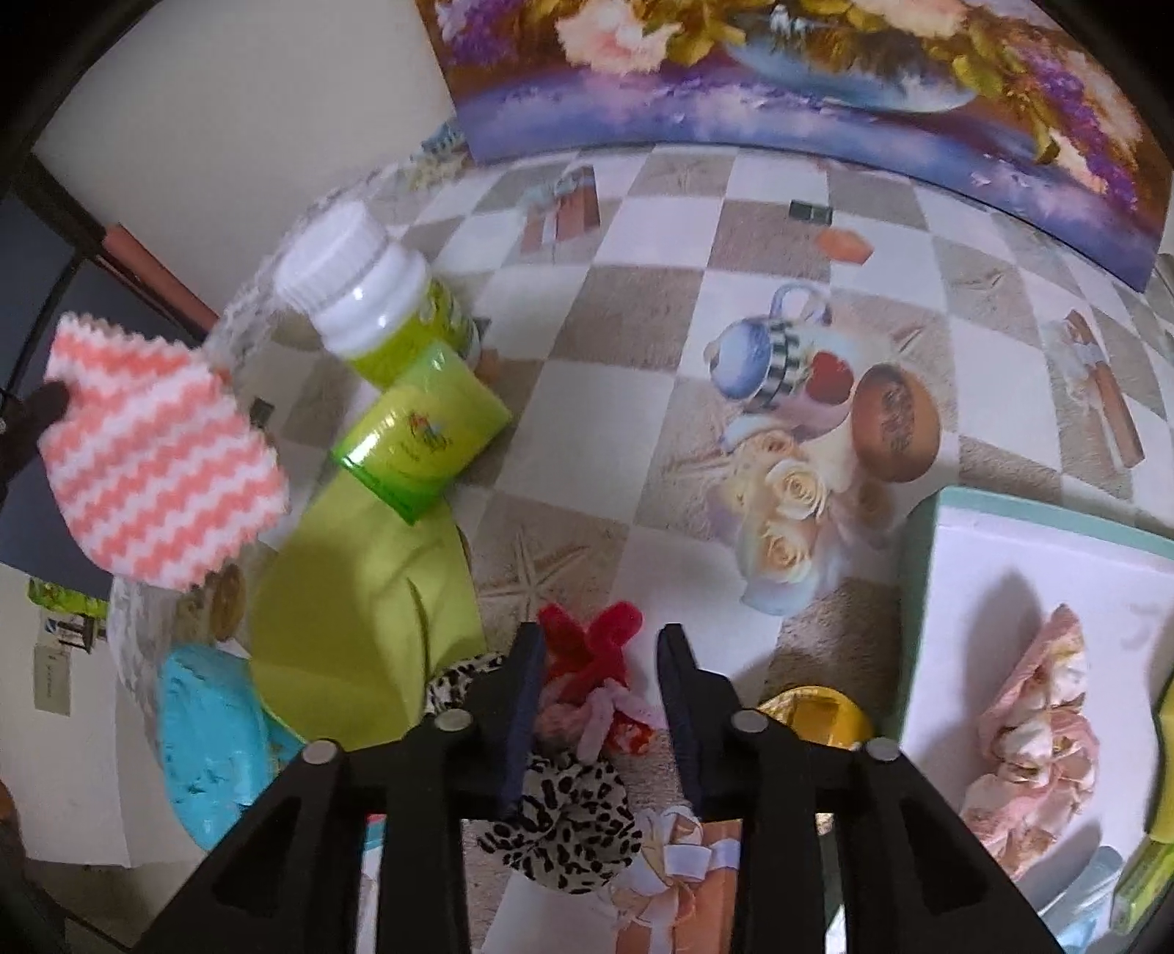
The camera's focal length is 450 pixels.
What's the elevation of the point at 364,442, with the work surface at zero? 4.4 centimetres
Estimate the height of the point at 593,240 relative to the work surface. 0.0 centimetres
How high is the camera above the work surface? 15.5 centimetres
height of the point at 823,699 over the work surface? 1.7 centimetres
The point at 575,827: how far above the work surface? 3.4 centimetres
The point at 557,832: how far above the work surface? 3.6 centimetres
